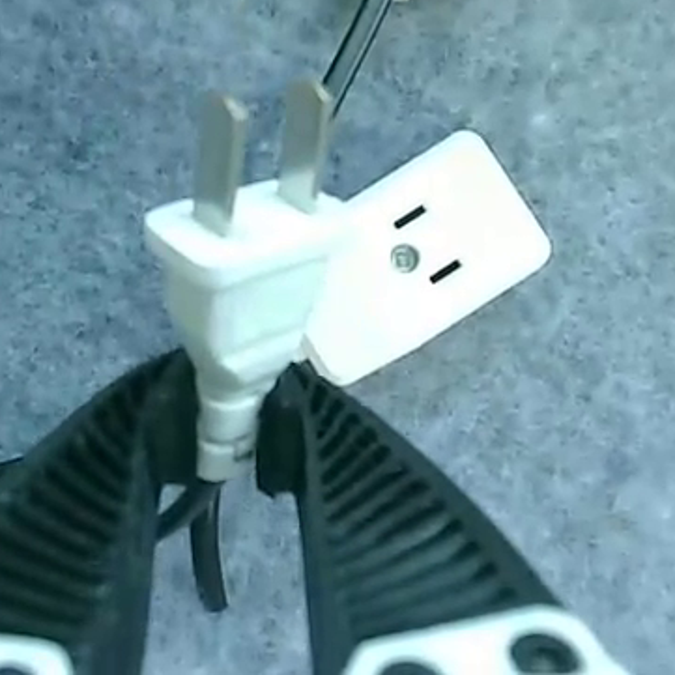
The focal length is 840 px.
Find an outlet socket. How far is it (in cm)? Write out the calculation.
Pixel: (430, 255)
Endpoints: (360, 194), (447, 327)
Size in the image = √((447 - 360)² + (327 - 194)²) = 159 px
True size ≈ 2.9 cm
Depth = focal length · true size / size in the image = 840 · 2.9 / 159 = 15.3 cm
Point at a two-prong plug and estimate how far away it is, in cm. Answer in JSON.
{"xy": [236, 272], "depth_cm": 10.0}
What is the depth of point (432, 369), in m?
0.168
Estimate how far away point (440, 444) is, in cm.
16.7
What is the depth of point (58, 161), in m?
0.169
